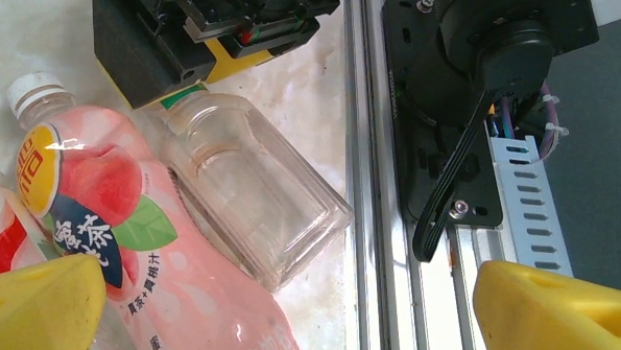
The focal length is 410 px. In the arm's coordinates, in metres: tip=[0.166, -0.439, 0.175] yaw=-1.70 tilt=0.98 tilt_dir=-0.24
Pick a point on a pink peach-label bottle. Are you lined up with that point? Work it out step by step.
Pink peach-label bottle: at (138, 261)
Going straight down, the gripper lands at: (251, 318)
Gap right in the image ≈ -0.050 m
Gap up in the image ≈ 0.022 m
Image right, in the arm's axes = (cos(yaw), sin(yaw)) = (cos(-1.70), sin(-1.70)) = (-0.129, -0.992)
Image up, in the arm's axes = (-sin(yaw), cos(yaw)) = (0.992, -0.129)
Move = gap right × image right + gap up × image up = -0.050 × (-0.129, -0.992) + 0.022 × (0.992, -0.129) = (0.028, 0.047) m
Goal = tip + move = (0.166, -0.439) + (0.028, 0.047) = (0.194, -0.392) m
Distance to move = √(0.028² + 0.047²) = 0.055 m
Lined up (within 0.02 m)? 0.055 ≥ 0.02, so no
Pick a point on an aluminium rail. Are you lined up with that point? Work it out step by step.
Aluminium rail: at (377, 136)
Going straight down, the gripper lands at: (251, 318)
Gap right in the image ≈ 0.092 m
Gap up in the image ≈ 0.130 m
Image right, in the arm's axes = (cos(yaw), sin(yaw)) = (cos(-1.70), sin(-1.70)) = (-0.129, -0.992)
Image up, in the arm's axes = (-sin(yaw), cos(yaw)) = (0.992, -0.129)
Move = gap right × image right + gap up × image up = 0.092 × (-0.129, -0.992) + 0.130 × (0.992, -0.129) = (0.117, -0.108) m
Goal = tip + move = (0.166, -0.439) + (0.117, -0.108) = (0.283, -0.547) m
Distance to move = √(0.117² + (-0.108)²) = 0.159 m
Lined up (within 0.02 m)? 0.159 ≥ 0.02, so no
